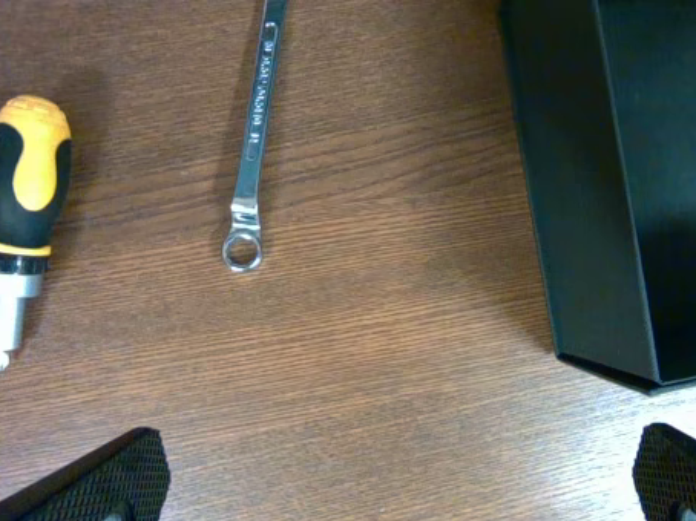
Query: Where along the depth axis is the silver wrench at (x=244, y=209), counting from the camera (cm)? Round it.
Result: 23 cm.
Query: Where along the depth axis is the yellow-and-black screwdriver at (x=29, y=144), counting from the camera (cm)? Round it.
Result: 20 cm.
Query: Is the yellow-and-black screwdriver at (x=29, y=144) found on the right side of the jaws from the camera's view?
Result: No.
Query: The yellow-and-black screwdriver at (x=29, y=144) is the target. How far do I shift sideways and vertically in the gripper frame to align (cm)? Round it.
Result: Left by 15 cm, then up by 3 cm.
